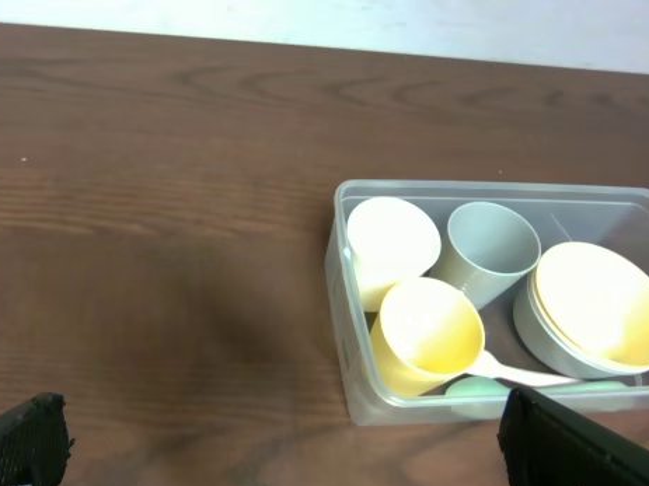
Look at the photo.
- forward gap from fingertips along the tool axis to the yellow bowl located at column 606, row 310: 0.27m
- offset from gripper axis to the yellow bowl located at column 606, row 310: right 0.30m, then down 0.15m
